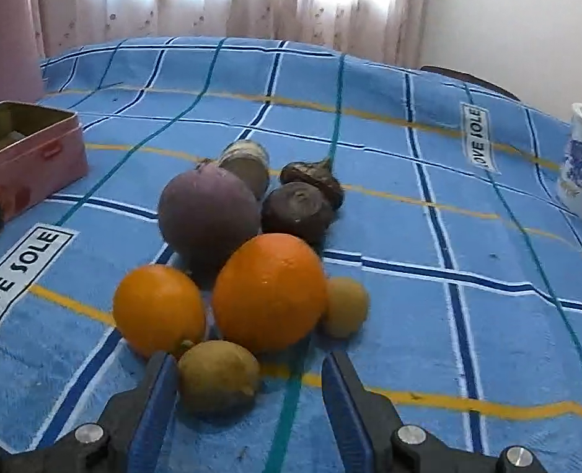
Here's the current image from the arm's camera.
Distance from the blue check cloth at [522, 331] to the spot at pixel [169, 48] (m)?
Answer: approx 0.488 metres
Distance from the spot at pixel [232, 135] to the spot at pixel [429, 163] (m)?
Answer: approx 0.177 metres
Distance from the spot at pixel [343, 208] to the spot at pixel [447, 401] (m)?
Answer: approx 0.142 metres
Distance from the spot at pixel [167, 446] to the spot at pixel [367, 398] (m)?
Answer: approx 0.071 metres
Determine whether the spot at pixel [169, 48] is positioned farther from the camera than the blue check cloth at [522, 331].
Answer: yes
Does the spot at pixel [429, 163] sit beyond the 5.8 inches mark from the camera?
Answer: yes
